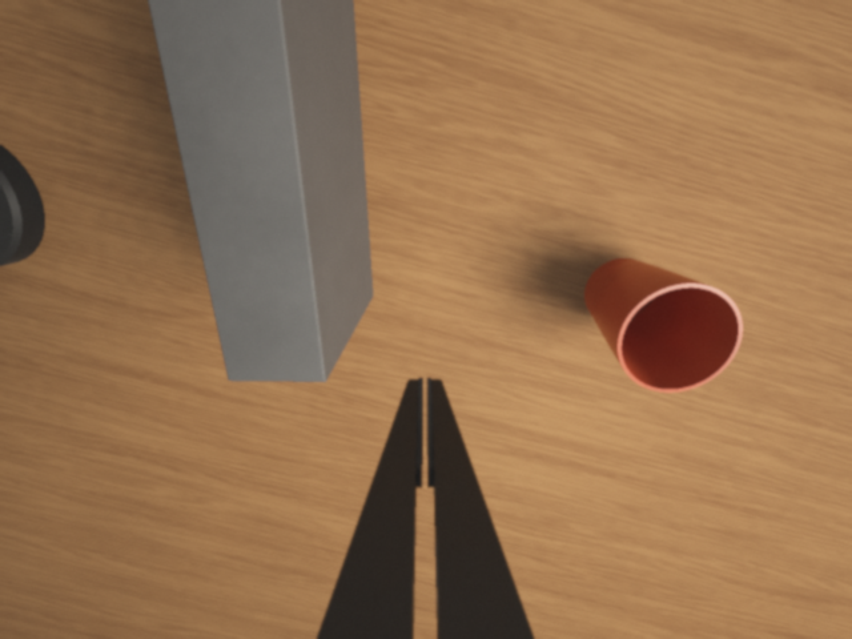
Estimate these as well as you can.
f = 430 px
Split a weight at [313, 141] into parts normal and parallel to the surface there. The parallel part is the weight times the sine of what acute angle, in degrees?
90
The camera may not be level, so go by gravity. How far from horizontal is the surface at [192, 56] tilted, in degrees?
0
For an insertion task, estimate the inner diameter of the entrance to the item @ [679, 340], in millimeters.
55
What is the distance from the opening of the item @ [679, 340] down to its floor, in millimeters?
78
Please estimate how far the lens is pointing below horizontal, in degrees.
69
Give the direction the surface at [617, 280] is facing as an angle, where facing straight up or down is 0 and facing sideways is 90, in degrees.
85
